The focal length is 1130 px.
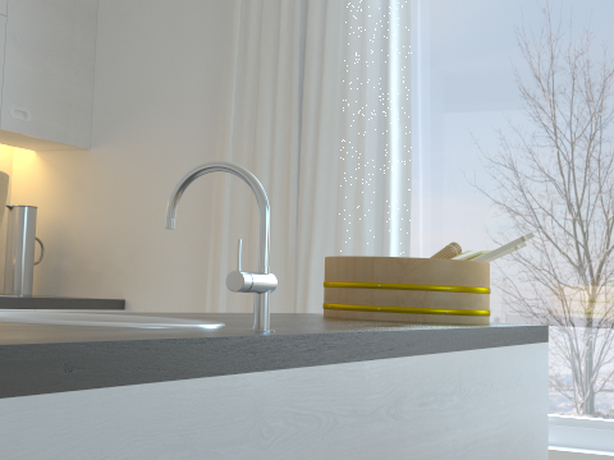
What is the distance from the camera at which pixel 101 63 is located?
14.9 feet

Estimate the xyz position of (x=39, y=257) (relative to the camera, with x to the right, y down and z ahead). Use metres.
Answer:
(-1.10, 0.12, 4.60)

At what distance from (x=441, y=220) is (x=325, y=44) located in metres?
0.75

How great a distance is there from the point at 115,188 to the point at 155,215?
22 centimetres

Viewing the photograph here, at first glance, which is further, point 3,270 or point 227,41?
point 3,270

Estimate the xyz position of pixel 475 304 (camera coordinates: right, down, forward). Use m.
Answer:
(0.36, 0.16, 2.55)

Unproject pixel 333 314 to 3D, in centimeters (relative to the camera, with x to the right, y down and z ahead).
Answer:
(6, 19, 259)

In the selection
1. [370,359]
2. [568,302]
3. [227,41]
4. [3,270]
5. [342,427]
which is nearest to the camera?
[342,427]

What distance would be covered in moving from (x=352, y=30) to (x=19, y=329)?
3.05 metres

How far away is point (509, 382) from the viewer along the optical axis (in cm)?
241

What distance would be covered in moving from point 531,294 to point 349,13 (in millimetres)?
1159

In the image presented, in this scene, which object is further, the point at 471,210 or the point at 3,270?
the point at 3,270

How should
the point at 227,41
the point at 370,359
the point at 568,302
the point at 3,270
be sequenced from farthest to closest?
the point at 3,270, the point at 227,41, the point at 568,302, the point at 370,359

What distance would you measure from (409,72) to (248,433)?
2.92m

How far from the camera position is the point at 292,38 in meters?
4.15

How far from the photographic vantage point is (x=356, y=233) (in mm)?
3984

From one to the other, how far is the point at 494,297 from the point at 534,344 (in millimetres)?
1350

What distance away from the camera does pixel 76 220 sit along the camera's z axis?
454 cm

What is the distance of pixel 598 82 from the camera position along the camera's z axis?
3.90m

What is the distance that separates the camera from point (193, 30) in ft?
14.4

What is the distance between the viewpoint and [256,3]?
13.9ft

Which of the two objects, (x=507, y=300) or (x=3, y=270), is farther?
(x=3, y=270)

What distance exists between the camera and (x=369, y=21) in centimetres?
403
